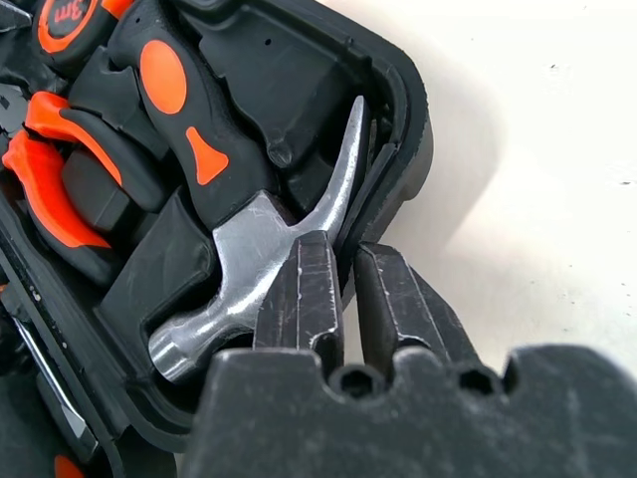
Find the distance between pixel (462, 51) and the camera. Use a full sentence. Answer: The distance from the camera to pixel (462, 51) is 0.139 m.
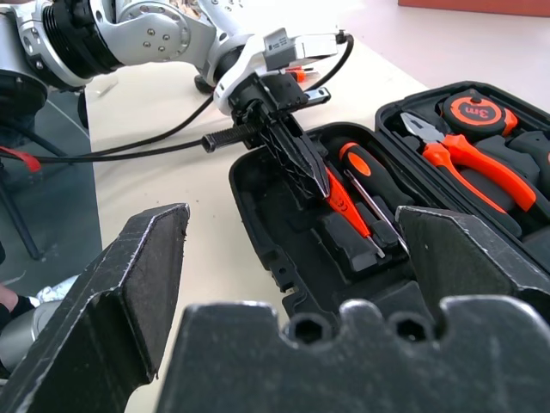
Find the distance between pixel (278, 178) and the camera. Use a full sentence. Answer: The distance from the camera to pixel (278, 178) is 0.300 m.
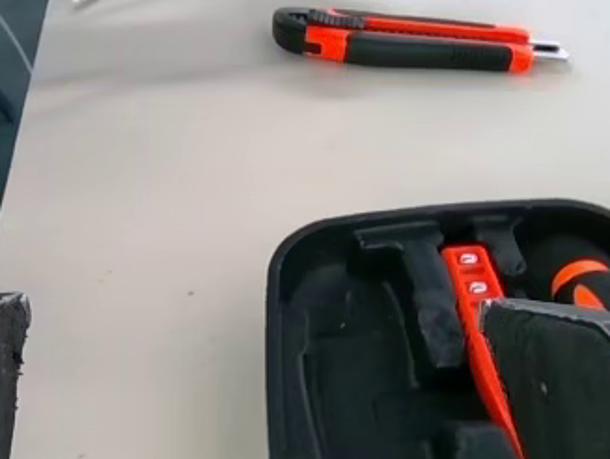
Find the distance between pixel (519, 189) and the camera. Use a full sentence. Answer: The distance from the camera to pixel (519, 189) is 0.345 m.
